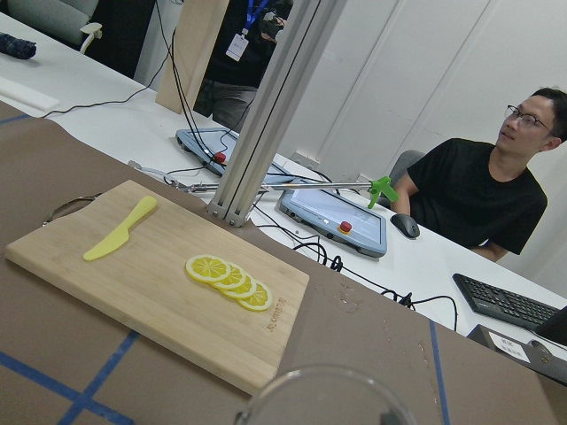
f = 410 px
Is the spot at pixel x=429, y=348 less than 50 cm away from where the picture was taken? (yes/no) no
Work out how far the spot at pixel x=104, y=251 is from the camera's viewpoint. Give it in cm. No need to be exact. ~50 cm
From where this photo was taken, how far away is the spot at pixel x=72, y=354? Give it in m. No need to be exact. ~0.40 m
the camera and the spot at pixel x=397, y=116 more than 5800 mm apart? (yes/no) no
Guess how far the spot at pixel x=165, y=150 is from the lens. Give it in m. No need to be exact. ~1.06 m
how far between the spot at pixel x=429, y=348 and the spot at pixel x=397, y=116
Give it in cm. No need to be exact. ~199 cm
